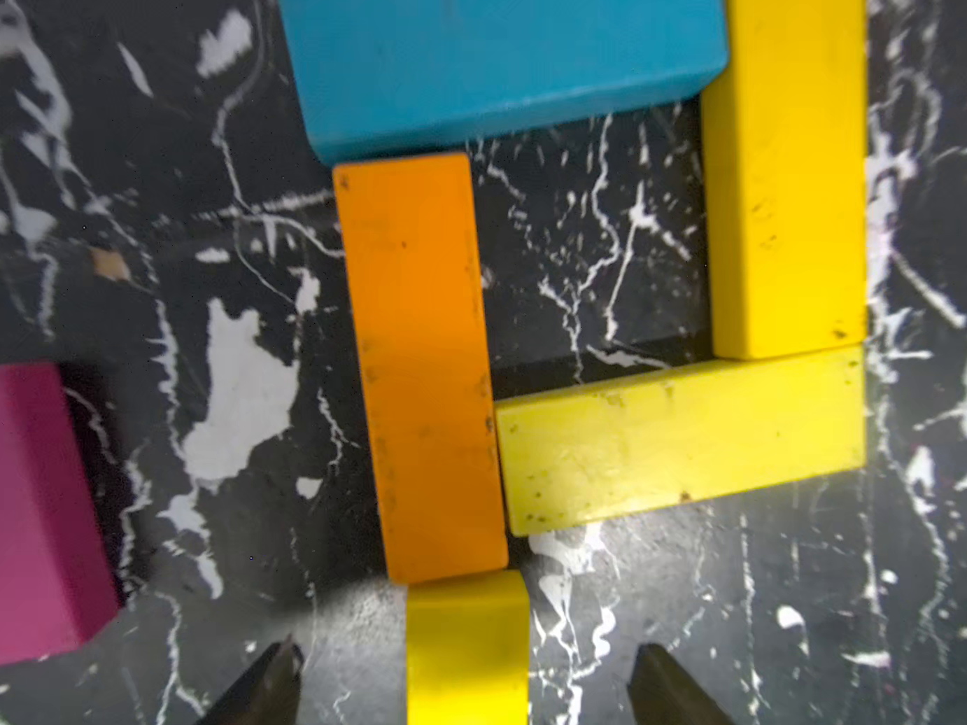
I'm curious how wide the yellow base bar located at [627, 445] is.
Answer: Roughly 30 mm
For the log: distance between the yellow block located at [786, 104] and the yellow base bar located at [627, 445]?
Answer: Roughly 76 mm
Set the gripper width for the orange block located at [404, 203]: how wide is it?
Answer: Roughly 28 mm
Report the depth value at the yellow block located at [786, 104].
Answer: Roughly 100 mm
What does the yellow base bar located at [627, 445] measure lengthwise?
Answer: Roughly 88 mm
